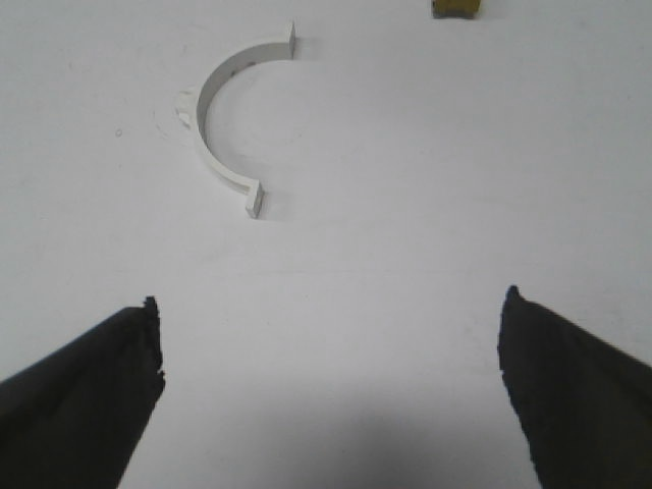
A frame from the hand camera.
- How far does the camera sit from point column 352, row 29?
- Approximately 393 mm.
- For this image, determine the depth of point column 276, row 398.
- The camera is 305 mm from point column 276, row 398.
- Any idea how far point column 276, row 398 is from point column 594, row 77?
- About 320 mm, straight-line.
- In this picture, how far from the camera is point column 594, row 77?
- Close to 372 mm.
